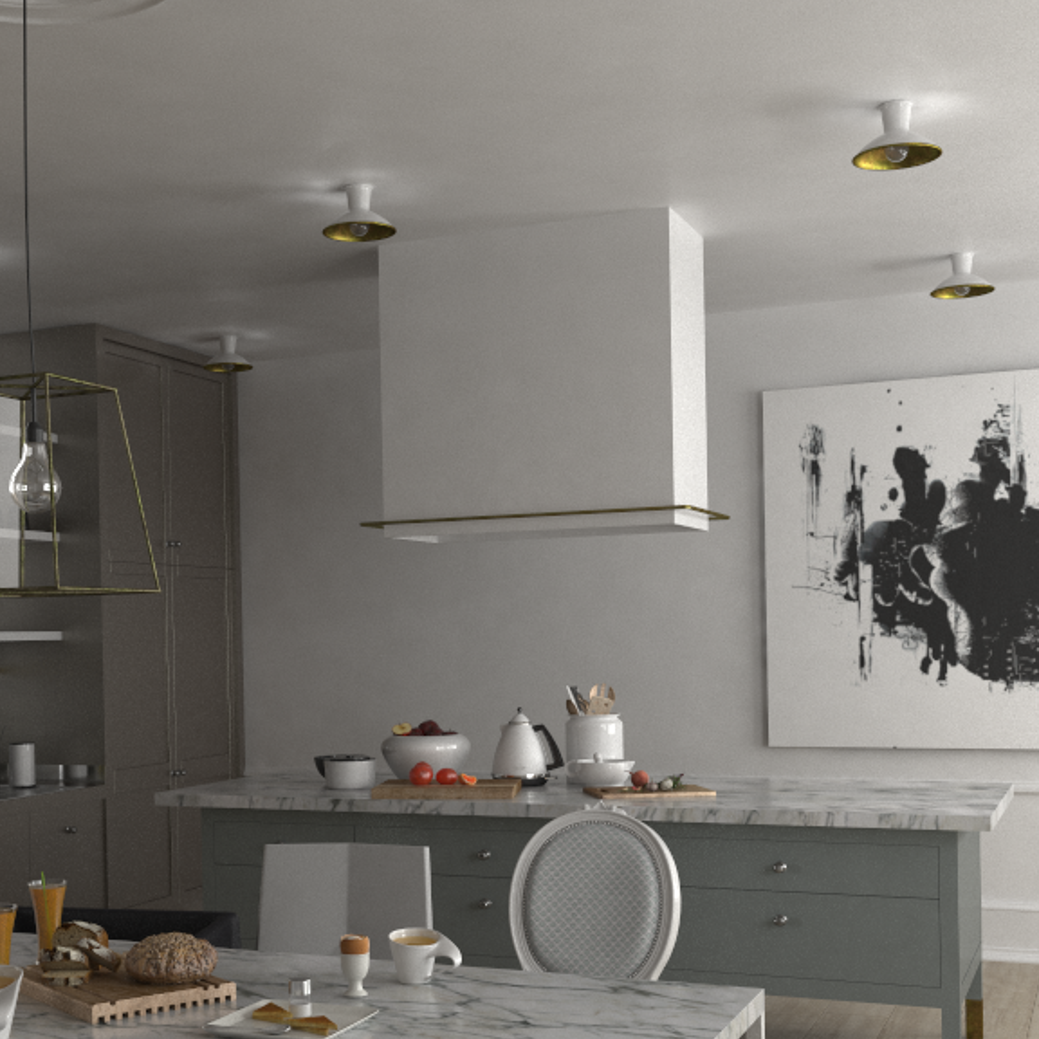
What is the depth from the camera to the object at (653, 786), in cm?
447.8
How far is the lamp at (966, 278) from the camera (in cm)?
515.4
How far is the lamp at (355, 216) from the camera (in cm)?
424.1
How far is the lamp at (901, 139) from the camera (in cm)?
366.2
